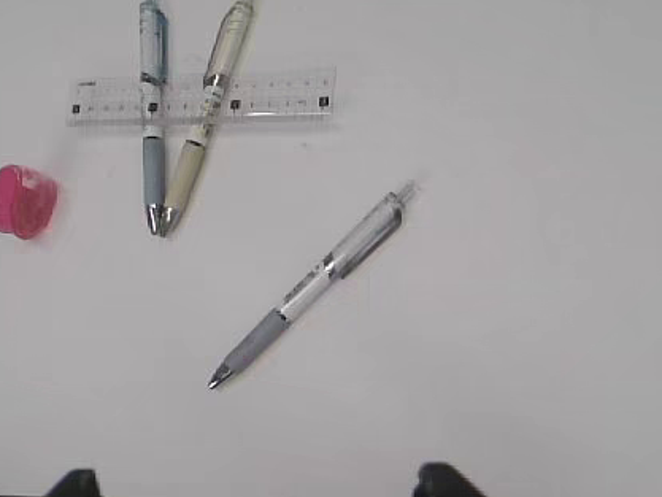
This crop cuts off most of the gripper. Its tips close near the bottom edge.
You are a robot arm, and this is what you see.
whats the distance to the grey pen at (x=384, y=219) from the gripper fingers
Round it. 29 cm
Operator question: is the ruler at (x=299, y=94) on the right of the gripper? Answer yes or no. yes
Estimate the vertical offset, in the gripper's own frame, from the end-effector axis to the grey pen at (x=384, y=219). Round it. 4 cm down
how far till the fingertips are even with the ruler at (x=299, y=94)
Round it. 33 cm
